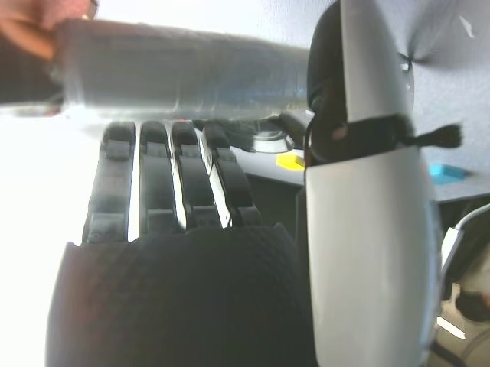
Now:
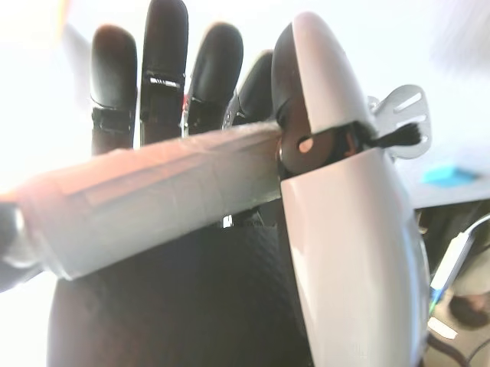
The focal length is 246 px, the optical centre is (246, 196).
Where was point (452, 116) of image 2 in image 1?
[432, 120]
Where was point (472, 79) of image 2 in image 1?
[444, 86]
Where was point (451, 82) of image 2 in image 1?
[425, 89]
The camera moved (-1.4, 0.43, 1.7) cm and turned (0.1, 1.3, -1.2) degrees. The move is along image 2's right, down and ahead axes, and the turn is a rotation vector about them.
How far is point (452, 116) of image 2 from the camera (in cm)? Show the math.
In image 1: (432, 120)
Lens distortion: too large to triangulate
Estimated depth ≈ 21.9 cm
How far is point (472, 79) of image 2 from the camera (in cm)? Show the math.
In image 1: (444, 86)
Lens distortion: too large to triangulate
Estimated depth ≈ 16.9 cm
